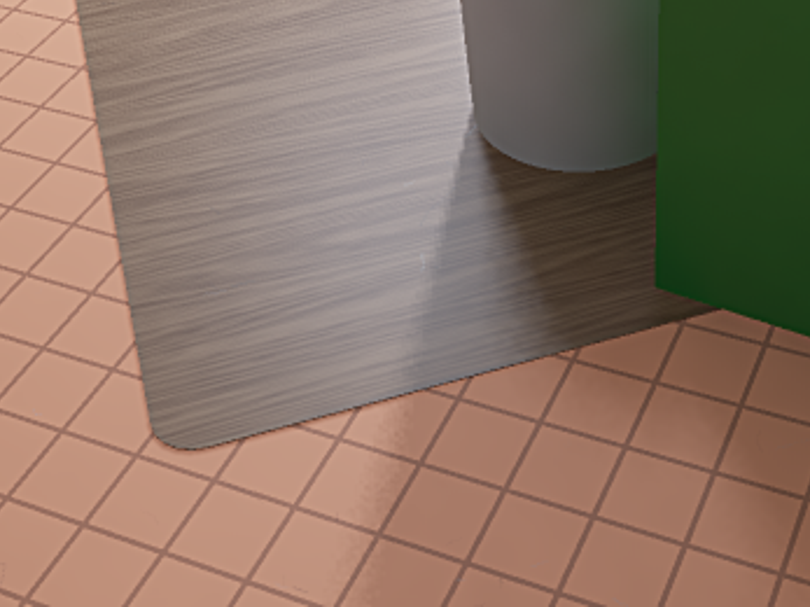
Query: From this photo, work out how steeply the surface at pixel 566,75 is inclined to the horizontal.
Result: roughly 88 deg
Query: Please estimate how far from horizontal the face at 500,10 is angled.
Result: roughly 89 deg
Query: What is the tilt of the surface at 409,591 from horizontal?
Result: roughly 0 deg
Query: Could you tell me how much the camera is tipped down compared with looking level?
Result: roughly 44 deg
